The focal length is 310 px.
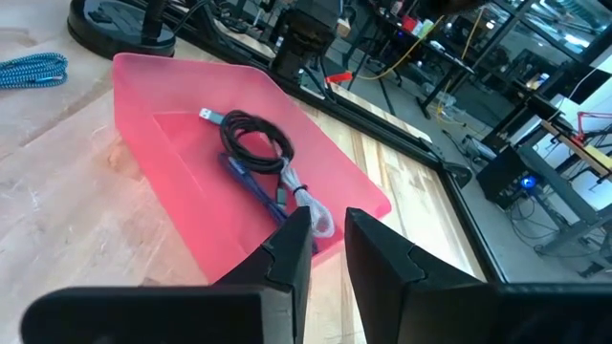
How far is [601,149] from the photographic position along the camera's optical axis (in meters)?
2.819

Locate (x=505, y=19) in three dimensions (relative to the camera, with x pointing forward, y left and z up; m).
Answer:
(3.643, -2.384, 1.789)

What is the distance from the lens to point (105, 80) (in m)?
0.351

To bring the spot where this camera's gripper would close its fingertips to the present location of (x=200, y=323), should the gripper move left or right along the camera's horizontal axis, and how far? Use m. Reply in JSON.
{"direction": "left", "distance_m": 0.022}

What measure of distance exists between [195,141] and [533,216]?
361.4cm

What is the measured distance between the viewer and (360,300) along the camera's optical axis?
0.090 meters

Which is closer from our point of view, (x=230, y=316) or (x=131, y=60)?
(x=230, y=316)

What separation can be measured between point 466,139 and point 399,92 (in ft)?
3.448

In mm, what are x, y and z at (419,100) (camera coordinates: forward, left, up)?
(4277, -1591, 967)

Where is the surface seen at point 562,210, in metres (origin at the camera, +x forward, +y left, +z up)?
(2.917, -2.451, -0.374)

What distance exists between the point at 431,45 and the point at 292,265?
410.4cm

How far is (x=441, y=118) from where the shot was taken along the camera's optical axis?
4183mm

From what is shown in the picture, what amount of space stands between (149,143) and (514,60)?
456.7 centimetres

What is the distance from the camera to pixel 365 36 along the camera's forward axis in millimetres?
3999

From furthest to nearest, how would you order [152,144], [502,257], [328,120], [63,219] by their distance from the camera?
[502,257] > [328,120] > [152,144] > [63,219]

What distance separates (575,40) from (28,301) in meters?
4.936

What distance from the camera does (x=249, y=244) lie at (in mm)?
281

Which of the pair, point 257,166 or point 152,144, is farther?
point 257,166

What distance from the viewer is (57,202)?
0.226m

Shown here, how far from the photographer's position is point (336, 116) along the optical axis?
0.582 m

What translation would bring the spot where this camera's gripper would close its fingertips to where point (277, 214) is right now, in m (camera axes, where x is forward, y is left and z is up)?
(0.210, 0.037, -0.026)

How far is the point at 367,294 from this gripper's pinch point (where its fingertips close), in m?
0.031

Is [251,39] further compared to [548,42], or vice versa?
[548,42]

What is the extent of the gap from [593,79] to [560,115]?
413 millimetres

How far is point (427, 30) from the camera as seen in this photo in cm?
340.9

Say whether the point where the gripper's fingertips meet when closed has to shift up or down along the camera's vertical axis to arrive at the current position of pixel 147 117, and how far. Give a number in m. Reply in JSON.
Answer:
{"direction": "up", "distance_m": 0.061}

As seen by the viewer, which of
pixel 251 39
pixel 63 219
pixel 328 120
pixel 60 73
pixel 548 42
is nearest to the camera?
pixel 63 219
